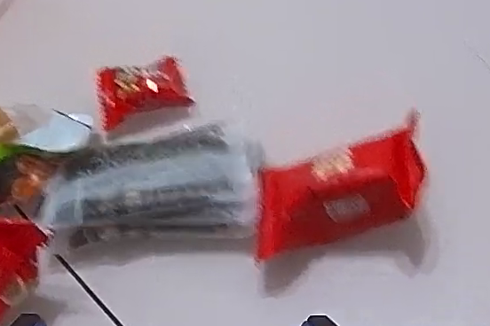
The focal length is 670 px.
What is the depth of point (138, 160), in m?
0.25
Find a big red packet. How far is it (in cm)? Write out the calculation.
Position in the image: (340, 192)
Edges: (257, 221), (424, 161)
Size in pixels = √((424 − 257)² + (221 − 161)²) = 177 px
Physical size ≈ 6.0 cm
Distance from the camera = focal length × physical size / size in pixels = 670 × 6.0 / 177 = 22.7 cm
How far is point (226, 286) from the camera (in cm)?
23.6
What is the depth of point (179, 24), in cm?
33.3
